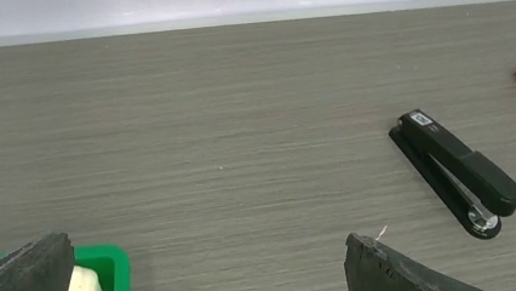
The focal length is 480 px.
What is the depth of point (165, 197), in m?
0.488
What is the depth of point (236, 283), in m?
0.439
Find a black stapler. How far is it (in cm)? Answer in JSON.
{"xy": [475, 189], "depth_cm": 44.7}
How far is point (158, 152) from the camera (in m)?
0.518
